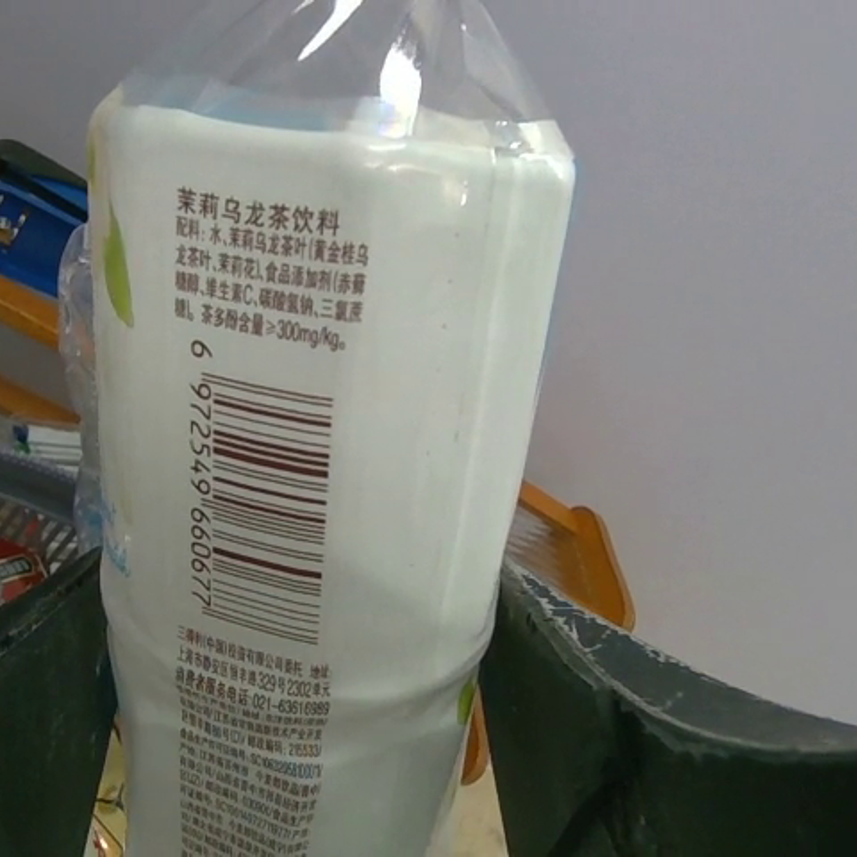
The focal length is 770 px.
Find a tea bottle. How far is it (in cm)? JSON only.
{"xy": [322, 447], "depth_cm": 9.6}
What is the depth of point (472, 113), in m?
0.09
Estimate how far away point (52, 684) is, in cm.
10.3
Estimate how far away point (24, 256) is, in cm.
32.4
